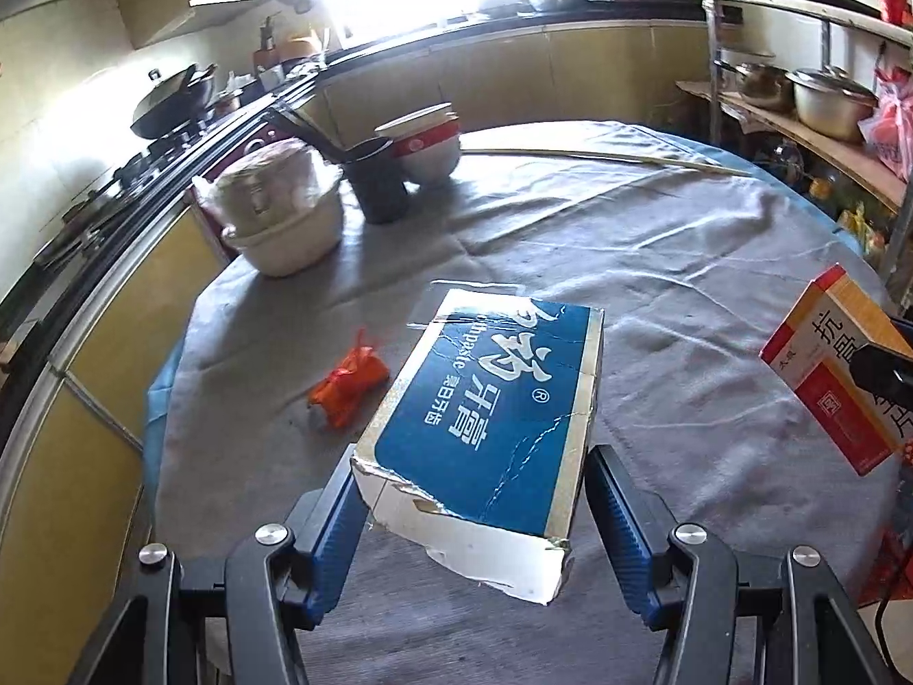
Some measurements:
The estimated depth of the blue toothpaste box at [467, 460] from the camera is 9.4 cm.
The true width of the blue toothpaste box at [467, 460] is 5.3 cm.
